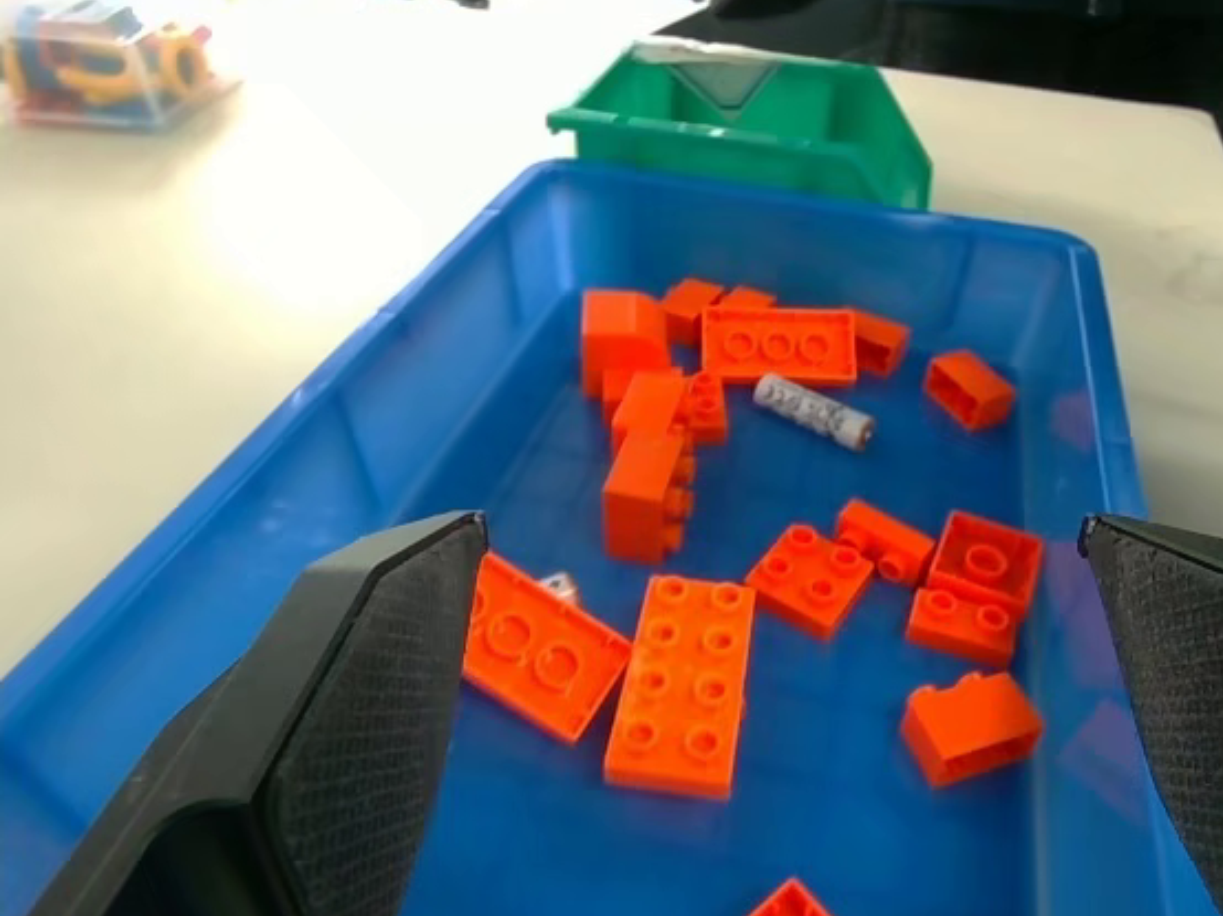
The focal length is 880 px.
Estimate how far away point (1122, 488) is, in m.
0.228
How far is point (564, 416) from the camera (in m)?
0.322
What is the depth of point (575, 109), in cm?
36.9
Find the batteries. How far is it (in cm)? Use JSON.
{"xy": [815, 413], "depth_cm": 31.2}
